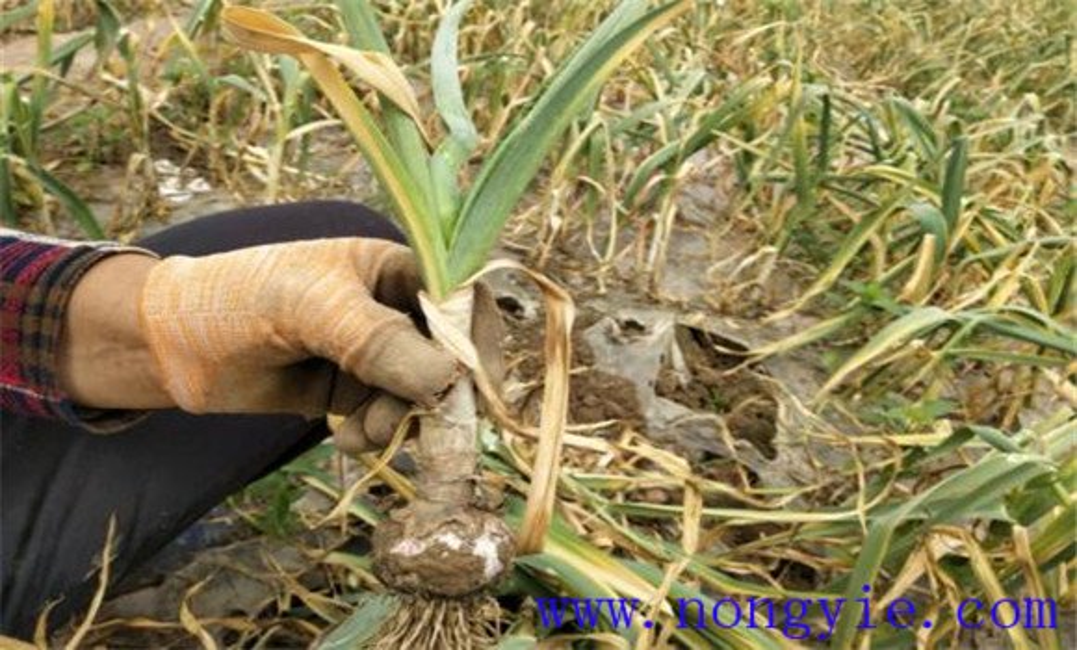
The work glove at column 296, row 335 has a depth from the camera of 80 cm.
